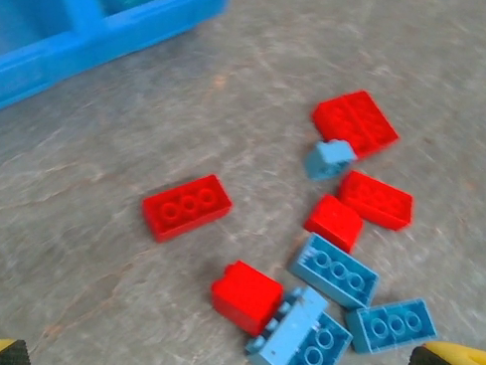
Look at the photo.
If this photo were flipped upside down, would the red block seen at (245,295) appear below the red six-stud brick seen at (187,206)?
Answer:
no
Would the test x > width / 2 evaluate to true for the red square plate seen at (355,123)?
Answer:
yes
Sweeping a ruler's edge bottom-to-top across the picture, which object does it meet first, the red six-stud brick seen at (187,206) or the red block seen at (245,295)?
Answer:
the red block
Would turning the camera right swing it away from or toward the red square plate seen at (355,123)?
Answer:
toward
